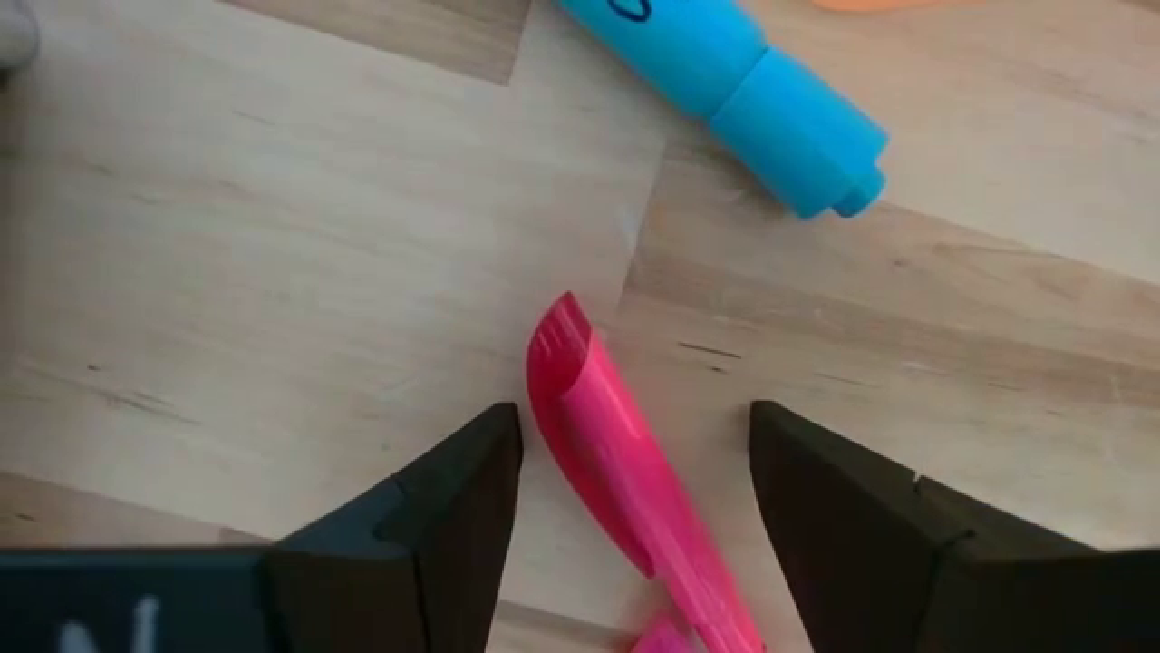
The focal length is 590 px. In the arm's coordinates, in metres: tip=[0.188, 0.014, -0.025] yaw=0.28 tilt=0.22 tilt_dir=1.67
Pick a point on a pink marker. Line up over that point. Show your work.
Pink marker: at (608, 452)
Spot straight below the gripper: (639, 434)
Gap right in the image ≈ -0.006 m
Gap up in the image ≈ 0.001 m
Image right, in the arm's axes = (cos(yaw), sin(yaw)) = (cos(0.28), sin(0.28)) = (0.961, 0.276)
Image up, in the arm's axes = (-sin(yaw), cos(yaw)) = (-0.276, 0.961)
Move = gap right × image right + gap up × image up = -0.006 × (0.961, 0.276) + 0.001 × (-0.276, 0.961) = (-0.006, -0.001) m
Target = tip + move = (0.188, 0.014) + (-0.006, -0.001) = (0.182, 0.013) m
Distance to move = √((-0.006)² + (-0.001)²) = 0.006 m
Lined up to begin with (within 0.02 m)? 0.006 < 0.02, so yes
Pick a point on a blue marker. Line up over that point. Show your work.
Blue marker: at (744, 82)
Spot straight below the gripper: (639, 434)
Gap right in the image ≈ 0.012 m
Gap up in the image ≈ 0.057 m
Image right, in the arm's axes = (cos(yaw), sin(yaw)) = (cos(0.28), sin(0.28)) = (0.961, 0.276)
Image up, in the arm's axes = (-sin(yaw), cos(yaw)) = (-0.276, 0.961)
Move = gap right × image right + gap up × image up = 0.012 × (0.961, 0.276) + 0.057 × (-0.276, 0.961) = (-0.004, 0.058) m
Target = tip + move = (0.188, 0.014) + (-0.004, 0.058) = (0.184, 0.072) m
Distance to move = √((-0.004)² + 0.058²) = 0.058 m
Lined up to begin with (within 0.02 m)? 0.058 ≥ 0.02, so no
